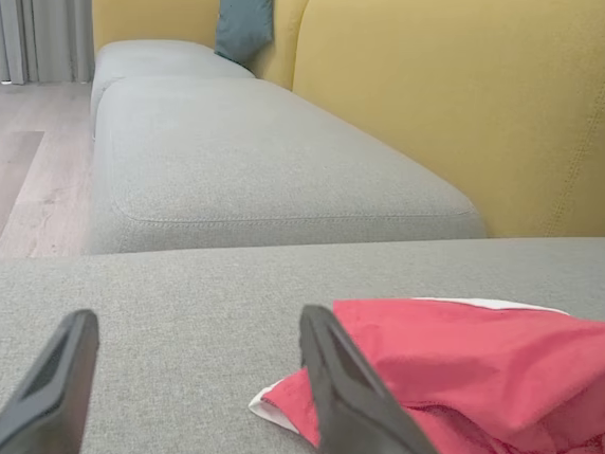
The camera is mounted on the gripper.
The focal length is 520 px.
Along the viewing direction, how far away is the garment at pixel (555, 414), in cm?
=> 25.5 centimeters
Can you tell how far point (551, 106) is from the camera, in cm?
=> 77.6 centimeters
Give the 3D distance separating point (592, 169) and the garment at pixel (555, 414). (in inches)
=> 23.3 inches
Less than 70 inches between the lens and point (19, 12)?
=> Nope
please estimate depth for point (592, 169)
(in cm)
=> 76.4 centimeters
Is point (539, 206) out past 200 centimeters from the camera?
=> Nope
